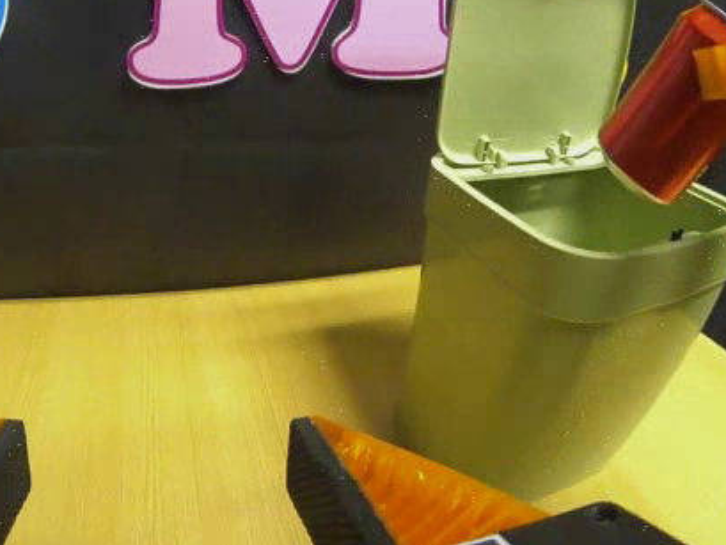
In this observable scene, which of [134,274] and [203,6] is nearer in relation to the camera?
[203,6]

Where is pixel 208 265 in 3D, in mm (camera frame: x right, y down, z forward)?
(-183, -8, 658)

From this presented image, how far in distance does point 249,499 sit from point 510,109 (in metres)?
0.413

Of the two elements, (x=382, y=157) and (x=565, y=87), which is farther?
(x=382, y=157)

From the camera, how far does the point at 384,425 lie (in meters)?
0.536

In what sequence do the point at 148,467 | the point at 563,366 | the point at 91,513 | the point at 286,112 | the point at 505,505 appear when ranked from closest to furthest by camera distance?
the point at 505,505 < the point at 563,366 < the point at 91,513 < the point at 148,467 < the point at 286,112

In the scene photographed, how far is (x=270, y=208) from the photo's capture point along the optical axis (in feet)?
2.079

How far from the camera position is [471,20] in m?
0.382

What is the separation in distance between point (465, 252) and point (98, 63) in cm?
37.6

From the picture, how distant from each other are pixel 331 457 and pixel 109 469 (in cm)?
38.3

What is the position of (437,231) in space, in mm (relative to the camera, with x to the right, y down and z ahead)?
(59, -34, 440)

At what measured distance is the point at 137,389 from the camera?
1.744 ft

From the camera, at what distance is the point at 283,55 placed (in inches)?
20.23

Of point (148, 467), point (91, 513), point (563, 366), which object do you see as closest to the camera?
point (563, 366)

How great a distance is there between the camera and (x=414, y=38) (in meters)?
0.554

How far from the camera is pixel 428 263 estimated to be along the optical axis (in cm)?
46.5

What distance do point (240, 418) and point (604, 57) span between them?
49.5 centimetres

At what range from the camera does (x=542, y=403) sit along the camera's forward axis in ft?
1.159

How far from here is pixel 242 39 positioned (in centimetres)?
48.8

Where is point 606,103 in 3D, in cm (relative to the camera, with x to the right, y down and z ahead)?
(23.8, -15.6, 47.5)

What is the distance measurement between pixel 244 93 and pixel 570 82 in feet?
1.040

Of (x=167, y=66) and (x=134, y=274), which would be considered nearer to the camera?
(x=167, y=66)

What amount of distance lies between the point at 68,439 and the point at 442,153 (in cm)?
43.0
